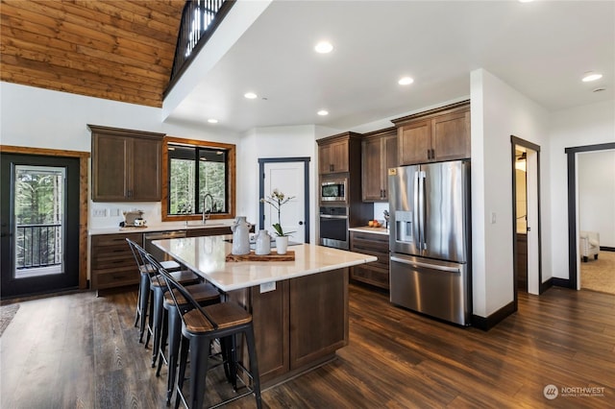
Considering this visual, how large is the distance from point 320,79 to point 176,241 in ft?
7.96

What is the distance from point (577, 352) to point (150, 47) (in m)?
6.14

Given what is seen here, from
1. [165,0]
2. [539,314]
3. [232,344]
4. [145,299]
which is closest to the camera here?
[232,344]

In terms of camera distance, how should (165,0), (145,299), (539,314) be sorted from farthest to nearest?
(165,0), (539,314), (145,299)

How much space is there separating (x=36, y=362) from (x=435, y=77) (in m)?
4.57

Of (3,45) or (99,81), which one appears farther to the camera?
(99,81)

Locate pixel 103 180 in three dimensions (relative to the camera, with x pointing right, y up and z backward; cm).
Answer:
(-302, 36, -443)

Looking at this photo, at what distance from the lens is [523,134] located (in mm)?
3799

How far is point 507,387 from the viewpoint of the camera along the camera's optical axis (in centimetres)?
210

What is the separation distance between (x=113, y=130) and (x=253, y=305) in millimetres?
3952

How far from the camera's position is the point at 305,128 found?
5.36 m

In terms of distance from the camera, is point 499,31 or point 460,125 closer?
point 499,31

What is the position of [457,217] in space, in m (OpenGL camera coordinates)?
(1.55, -0.13, -3.09)

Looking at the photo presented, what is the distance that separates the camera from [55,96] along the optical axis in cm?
432

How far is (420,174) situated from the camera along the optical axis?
11.1 ft

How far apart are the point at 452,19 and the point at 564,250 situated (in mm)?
4102

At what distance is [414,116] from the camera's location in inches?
146

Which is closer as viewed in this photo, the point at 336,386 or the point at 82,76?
the point at 336,386

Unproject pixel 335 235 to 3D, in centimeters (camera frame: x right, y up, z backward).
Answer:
(47, -51, -491)

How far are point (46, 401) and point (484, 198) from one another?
394cm

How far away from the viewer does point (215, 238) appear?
3.58 metres

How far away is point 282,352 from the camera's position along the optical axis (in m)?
2.12

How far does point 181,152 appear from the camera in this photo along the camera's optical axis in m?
5.47
